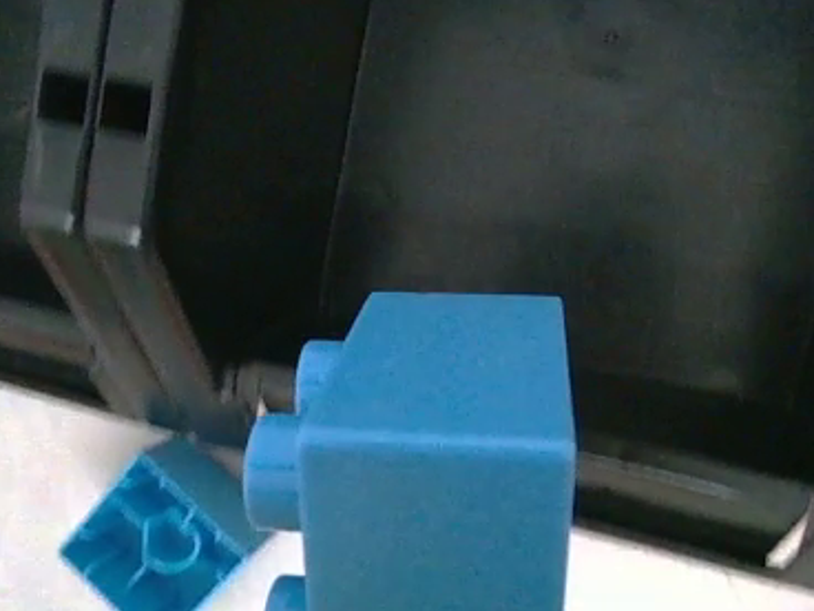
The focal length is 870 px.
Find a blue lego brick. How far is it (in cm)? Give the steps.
Pixel: (169, 534)
Edge pixels: (108, 599), (225, 472)
Size in pixels = sqrt((225 - 108)**2 + (599 - 472)**2) = 173 px
Physical size ~ 3.7 cm
Distance = focal length * physical size / size in pixels = 870 * 3.7 / 173 = 18.6 cm
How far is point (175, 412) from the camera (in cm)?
15.5
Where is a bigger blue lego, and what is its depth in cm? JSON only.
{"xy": [419, 468], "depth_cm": 6.0}
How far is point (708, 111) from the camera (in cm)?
16.7
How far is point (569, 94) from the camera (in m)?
0.172
